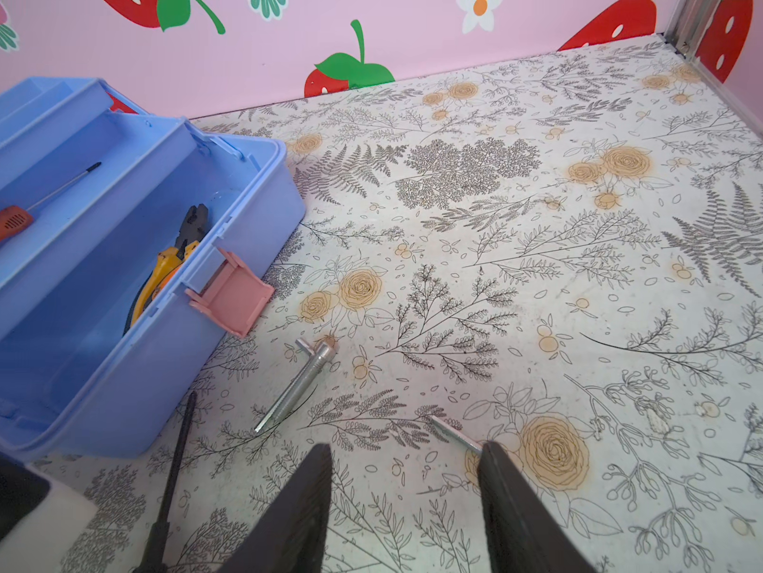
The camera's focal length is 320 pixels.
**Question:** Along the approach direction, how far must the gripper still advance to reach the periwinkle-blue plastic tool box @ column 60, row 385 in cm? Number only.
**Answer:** 15.3

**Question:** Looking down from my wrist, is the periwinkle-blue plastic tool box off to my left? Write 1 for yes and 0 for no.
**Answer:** 1

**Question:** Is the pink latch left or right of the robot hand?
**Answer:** left

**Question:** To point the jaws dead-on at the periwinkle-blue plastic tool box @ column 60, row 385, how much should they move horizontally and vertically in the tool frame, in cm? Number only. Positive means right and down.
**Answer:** [-30.1, 11.7]

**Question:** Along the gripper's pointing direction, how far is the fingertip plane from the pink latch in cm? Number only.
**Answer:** 16.7

